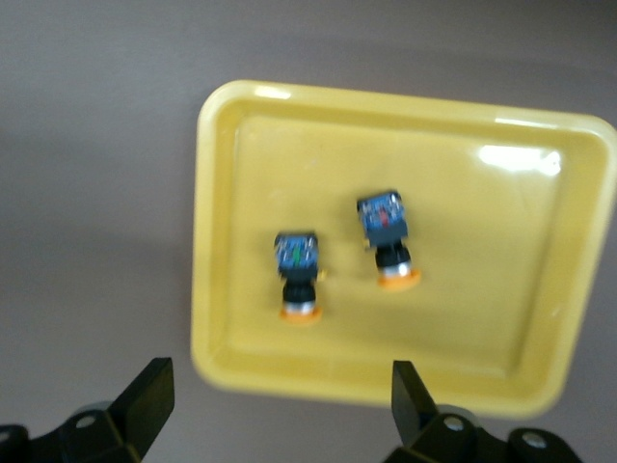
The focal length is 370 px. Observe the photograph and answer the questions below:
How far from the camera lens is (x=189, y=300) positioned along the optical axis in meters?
0.348

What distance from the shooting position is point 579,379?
0.356 meters

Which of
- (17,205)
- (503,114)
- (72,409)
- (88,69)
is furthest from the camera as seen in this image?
(72,409)

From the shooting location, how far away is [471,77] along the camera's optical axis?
0.302 metres

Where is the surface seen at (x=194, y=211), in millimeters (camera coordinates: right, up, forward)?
(-104, 19, 331)

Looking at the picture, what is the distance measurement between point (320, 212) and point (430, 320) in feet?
0.477

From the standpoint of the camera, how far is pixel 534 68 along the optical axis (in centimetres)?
30.0

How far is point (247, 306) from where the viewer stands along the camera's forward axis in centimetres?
34.9

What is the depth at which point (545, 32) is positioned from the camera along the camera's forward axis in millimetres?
294

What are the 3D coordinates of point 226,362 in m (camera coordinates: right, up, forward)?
(-0.079, -0.120, 0.345)

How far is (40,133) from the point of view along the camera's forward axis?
32.0 cm

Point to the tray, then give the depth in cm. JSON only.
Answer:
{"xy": [231, 193], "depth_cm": 32.5}

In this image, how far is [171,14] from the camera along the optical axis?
0.298m

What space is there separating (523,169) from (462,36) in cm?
12.1

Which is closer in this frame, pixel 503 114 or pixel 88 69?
pixel 503 114

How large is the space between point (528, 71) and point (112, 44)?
341mm

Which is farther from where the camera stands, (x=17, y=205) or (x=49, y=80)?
(x=17, y=205)

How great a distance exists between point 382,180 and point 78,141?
265mm
